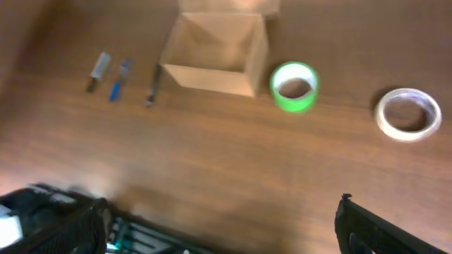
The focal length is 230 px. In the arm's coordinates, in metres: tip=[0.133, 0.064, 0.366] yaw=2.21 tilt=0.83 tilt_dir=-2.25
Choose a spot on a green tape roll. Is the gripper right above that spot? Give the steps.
Green tape roll: pixel (295, 70)
Going straight down, the gripper lands at: (276, 213)
Error right in the image: about 0.063 m
Error up in the image: about 0.281 m
Image right, in the arm's axes = (cos(yaw), sin(yaw)) = (cos(2.21), sin(2.21)) = (-0.597, 0.803)
Image up, in the arm's axes = (-sin(yaw), cos(yaw)) = (-0.803, -0.597)
Move = error right * image right + error up * image up = 0.063 * (-0.597, 0.803) + 0.281 * (-0.803, -0.597) = (-0.263, -0.117) m
New position = tip + move = (0.133, 0.064) + (-0.263, -0.117) = (-0.130, -0.053) m
Distance to move = sqrt((-0.263)^2 + (-0.117)^2) = 0.288 m
Lined up (within 0.02 m)? 0.288 >= 0.02, so no
